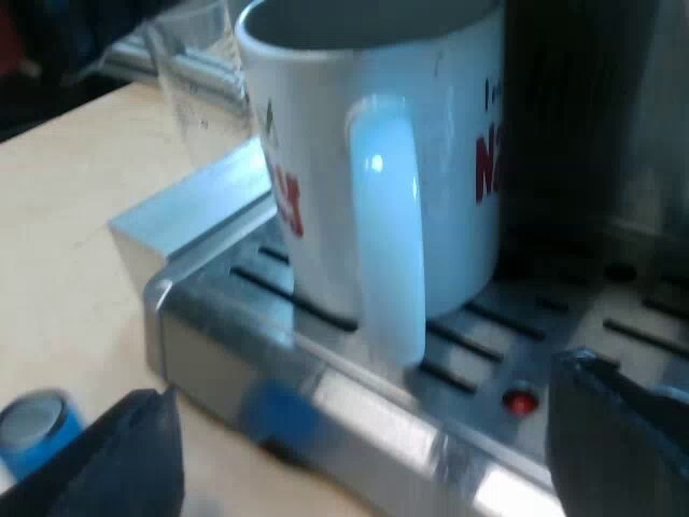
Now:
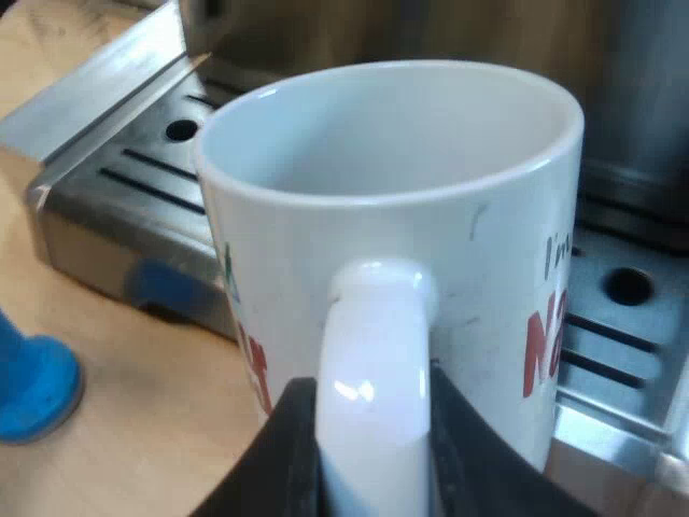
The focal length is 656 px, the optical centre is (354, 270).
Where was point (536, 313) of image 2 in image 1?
moved
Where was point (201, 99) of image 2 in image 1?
hidden
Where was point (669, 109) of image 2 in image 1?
out of view
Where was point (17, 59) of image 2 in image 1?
[161, 158]
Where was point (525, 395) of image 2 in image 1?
moved
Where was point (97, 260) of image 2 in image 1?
[213, 375]
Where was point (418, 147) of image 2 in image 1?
out of view
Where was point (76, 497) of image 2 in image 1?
out of view
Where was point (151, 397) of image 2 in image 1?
out of view
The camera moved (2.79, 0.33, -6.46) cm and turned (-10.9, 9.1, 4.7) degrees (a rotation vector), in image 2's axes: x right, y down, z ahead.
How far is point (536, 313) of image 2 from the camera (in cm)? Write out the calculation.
Match in image 1: it moved, so can't triangulate
Depth by eye ~ 14.3 cm
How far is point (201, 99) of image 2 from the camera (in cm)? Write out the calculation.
Match in image 1: hidden, so can't triangulate
Depth by eye ~ 35.0 cm
